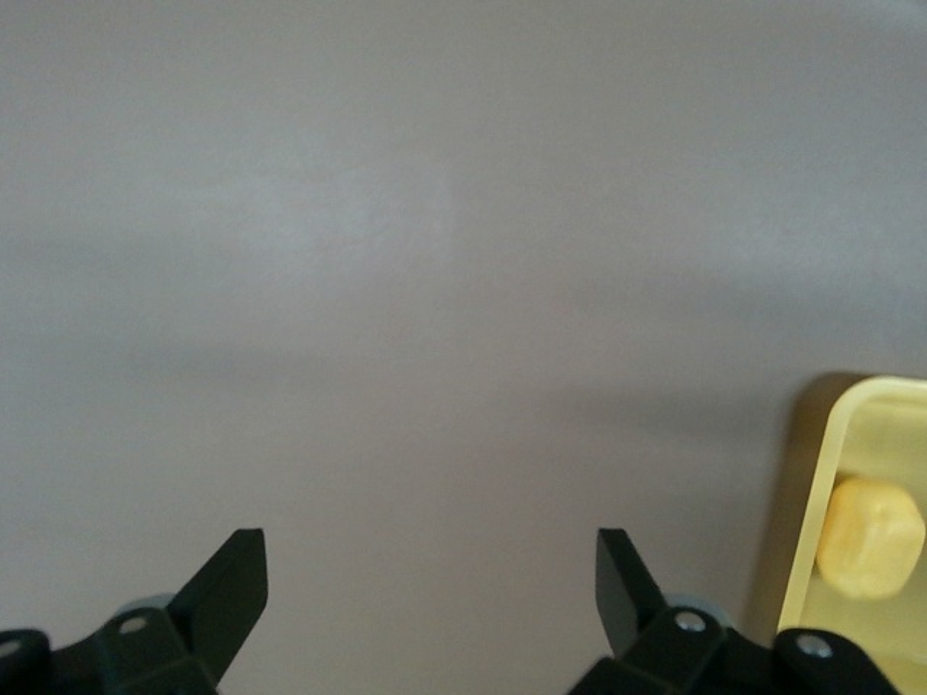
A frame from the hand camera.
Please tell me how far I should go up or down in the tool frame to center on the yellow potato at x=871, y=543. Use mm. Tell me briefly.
Shift 102 mm down.
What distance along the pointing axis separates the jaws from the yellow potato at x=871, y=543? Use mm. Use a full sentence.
Depth-wise, along the approach, the yellow potato at x=871, y=543 lies in front of the fingers by 246 mm.
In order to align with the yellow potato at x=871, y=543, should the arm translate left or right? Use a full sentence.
The side of the gripper that the yellow potato at x=871, y=543 is on is the right.
